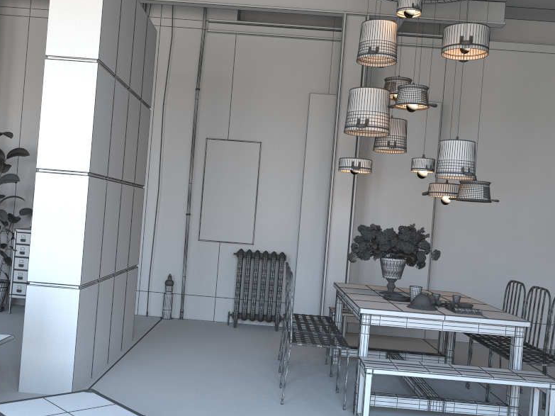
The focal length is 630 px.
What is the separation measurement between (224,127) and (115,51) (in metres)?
3.23

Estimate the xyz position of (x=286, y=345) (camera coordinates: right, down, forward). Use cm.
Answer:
(7, 113, 518)

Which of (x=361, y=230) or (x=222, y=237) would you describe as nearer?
(x=361, y=230)

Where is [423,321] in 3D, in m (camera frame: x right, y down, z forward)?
(1.06, 0.83, 4.63)

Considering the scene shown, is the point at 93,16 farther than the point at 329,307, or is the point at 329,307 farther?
the point at 329,307

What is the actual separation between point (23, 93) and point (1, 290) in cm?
259

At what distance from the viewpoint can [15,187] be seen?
807 cm

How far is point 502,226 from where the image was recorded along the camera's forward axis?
26.8 ft

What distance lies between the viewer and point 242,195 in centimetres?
810

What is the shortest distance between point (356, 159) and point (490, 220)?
2.99 metres

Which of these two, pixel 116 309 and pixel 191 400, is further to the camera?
pixel 116 309

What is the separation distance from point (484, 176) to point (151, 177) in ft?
14.1

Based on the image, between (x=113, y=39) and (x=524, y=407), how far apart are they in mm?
4448

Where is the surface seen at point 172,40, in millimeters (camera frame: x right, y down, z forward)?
(-1363, -2180, 8126)

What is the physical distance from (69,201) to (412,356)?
3669mm

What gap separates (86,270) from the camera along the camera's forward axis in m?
4.60

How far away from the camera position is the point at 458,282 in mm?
8139

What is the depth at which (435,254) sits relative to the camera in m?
5.41

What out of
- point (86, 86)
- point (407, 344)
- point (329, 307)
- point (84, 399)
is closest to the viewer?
point (84, 399)

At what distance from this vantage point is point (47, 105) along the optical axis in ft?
14.7

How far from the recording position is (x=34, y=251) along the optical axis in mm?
4466

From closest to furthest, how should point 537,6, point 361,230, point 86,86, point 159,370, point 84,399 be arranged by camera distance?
point 84,399 < point 86,86 < point 159,370 < point 361,230 < point 537,6

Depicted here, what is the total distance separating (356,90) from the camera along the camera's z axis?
5.65 metres
